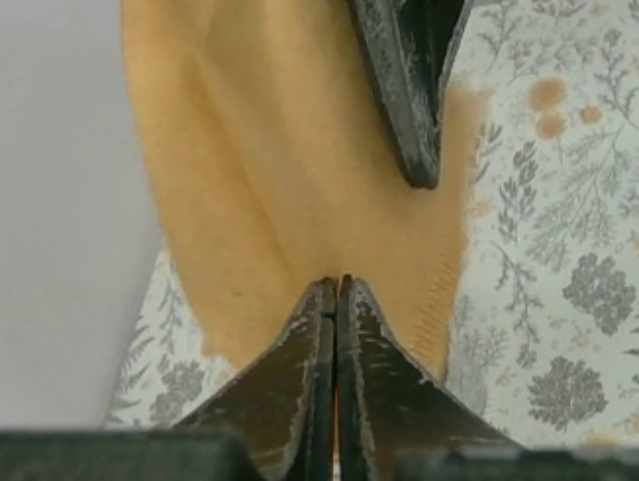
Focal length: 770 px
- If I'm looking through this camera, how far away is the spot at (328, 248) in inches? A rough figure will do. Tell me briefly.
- About 6in from the camera.
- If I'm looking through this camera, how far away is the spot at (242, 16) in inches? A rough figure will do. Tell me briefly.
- About 6in from the camera.
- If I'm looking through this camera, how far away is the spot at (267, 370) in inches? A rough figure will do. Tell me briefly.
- About 4in from the camera.
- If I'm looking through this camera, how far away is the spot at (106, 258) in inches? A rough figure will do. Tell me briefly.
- About 35in from the camera.
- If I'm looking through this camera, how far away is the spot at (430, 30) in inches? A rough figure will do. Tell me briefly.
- About 7in from the camera.
